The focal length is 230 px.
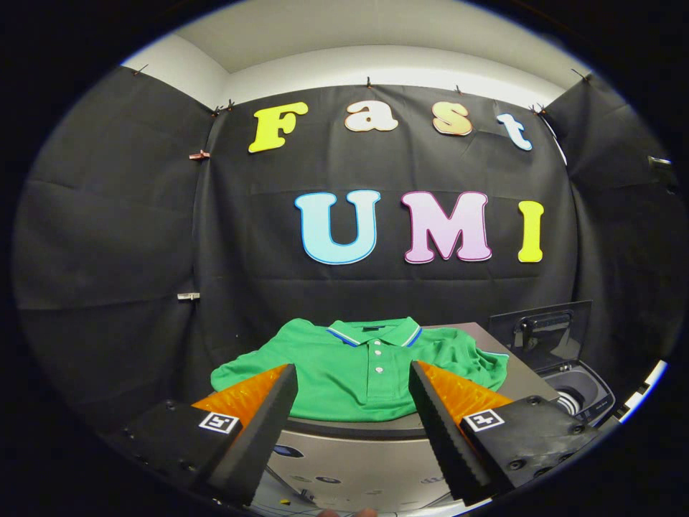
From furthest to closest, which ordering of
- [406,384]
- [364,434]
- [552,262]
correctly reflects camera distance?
1. [552,262]
2. [406,384]
3. [364,434]

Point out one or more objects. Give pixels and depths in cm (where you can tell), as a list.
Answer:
- green polo shirt (364, 366): 27.3 cm
- washing machine (579, 394)
- white strip (640, 391)

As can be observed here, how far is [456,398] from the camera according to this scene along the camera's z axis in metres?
0.08

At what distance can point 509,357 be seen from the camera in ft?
0.80

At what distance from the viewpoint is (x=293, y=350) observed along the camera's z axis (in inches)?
12.27

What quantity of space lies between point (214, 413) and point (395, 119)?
3.782 feet

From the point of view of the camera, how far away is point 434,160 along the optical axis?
0.85 meters

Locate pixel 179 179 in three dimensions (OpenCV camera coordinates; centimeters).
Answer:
(-72.8, -40.7, 78.8)

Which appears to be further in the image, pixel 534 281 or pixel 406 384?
pixel 534 281

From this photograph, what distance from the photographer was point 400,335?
0.35m

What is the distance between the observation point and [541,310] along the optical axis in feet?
1.29

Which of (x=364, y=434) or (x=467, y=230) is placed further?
(x=467, y=230)

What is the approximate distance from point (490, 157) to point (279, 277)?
1100mm

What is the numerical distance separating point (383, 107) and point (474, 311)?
111.1cm

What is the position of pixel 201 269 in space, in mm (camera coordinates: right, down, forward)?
(-618, 48, 882)

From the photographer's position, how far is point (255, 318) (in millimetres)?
938

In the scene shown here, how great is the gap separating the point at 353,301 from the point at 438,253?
1.282 ft

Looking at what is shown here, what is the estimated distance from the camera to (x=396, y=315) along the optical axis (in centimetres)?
86.9
